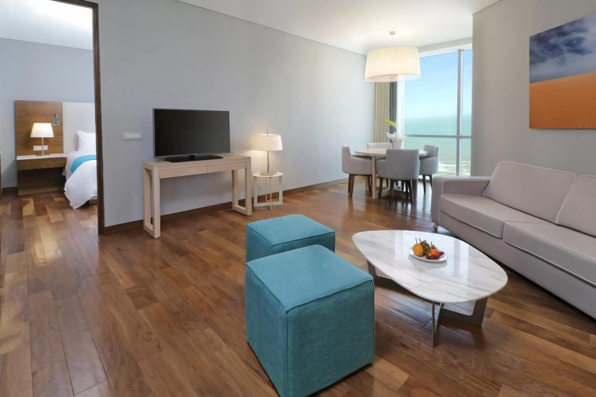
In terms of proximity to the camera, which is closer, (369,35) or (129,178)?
(129,178)

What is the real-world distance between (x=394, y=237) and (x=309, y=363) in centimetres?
123

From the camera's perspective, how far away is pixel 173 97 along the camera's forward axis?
3982 mm

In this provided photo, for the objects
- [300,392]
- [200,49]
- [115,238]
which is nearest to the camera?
[300,392]

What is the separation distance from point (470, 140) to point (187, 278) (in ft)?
15.5

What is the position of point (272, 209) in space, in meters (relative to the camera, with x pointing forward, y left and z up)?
(4.76, 0.37, -0.15)

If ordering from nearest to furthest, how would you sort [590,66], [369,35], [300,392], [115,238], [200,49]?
[300,392] → [590,66] → [115,238] → [200,49] → [369,35]

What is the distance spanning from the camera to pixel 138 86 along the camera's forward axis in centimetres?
368

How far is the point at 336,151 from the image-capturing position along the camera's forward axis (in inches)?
259

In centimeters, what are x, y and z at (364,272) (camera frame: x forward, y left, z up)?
(161, -32, -36)

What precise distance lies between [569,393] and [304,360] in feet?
3.84

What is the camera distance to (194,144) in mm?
4004

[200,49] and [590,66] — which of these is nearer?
[590,66]

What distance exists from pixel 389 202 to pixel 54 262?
4172mm

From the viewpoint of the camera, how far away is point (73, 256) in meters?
3.00

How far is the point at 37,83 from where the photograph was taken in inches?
229

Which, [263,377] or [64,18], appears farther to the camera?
[64,18]

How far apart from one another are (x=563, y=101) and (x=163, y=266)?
155 inches

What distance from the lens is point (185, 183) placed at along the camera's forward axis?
425 cm

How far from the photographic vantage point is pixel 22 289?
2371mm

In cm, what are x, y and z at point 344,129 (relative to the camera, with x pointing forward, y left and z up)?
(668, -93, 139)

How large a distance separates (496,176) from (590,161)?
74 cm

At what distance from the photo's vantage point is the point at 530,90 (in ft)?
11.6
